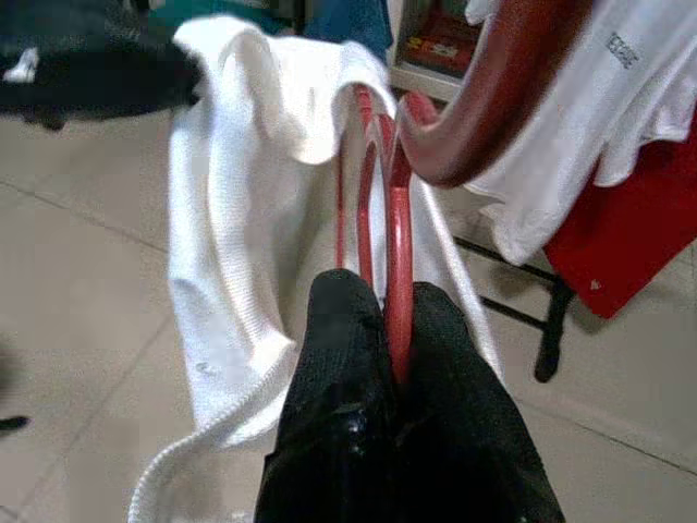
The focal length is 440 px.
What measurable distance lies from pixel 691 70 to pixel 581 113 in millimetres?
118

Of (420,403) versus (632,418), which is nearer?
(420,403)

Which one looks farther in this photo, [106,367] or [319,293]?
[106,367]

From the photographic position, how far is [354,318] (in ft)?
0.231

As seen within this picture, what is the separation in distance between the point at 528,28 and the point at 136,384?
3.190 feet

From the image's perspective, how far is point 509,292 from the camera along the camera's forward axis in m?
1.027

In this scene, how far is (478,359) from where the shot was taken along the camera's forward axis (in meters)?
0.067

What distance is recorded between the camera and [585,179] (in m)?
0.634

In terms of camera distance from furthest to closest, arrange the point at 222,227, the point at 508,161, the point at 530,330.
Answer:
the point at 530,330 → the point at 508,161 → the point at 222,227

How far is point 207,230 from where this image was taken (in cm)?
13.7

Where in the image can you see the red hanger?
(399, 233)

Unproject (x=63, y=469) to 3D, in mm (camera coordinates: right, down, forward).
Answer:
(-507, 379, 791)

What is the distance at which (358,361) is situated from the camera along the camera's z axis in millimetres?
63

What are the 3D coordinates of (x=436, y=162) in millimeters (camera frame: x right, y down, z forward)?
(13, -13, 62)

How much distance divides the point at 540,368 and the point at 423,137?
0.948 meters

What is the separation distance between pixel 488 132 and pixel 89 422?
0.985 meters

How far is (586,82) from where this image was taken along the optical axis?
22.07 inches

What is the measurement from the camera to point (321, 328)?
7.1 cm
